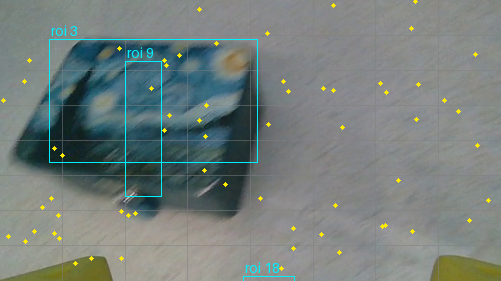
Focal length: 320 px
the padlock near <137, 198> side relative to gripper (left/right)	left
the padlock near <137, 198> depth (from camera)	0.260 m
